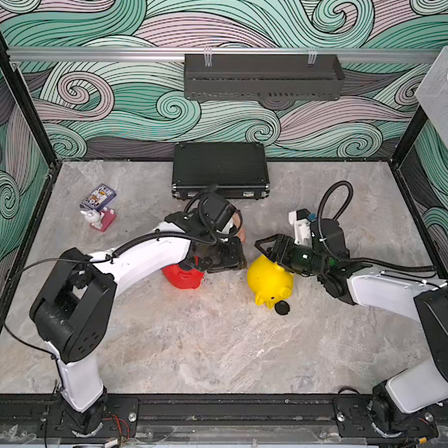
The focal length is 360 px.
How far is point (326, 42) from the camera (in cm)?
96.4
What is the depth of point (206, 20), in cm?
91.1
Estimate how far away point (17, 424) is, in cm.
73.8
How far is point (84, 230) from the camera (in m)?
1.047
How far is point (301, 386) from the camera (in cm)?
79.2
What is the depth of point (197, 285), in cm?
92.3
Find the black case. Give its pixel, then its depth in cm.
(240, 169), 114.9 cm
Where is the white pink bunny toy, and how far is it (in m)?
(100, 220), 1.028 m
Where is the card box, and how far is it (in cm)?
(98, 198), 110.8 cm
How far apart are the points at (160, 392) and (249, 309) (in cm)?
27.6
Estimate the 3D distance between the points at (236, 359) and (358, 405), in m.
0.266
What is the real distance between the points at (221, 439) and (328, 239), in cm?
45.5
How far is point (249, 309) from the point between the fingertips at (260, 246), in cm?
15.9
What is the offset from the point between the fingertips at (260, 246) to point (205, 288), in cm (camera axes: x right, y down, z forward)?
-13.9, 11.4, 3.1
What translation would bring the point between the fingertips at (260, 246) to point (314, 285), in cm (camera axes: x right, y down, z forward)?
14.4, 10.8, 3.6
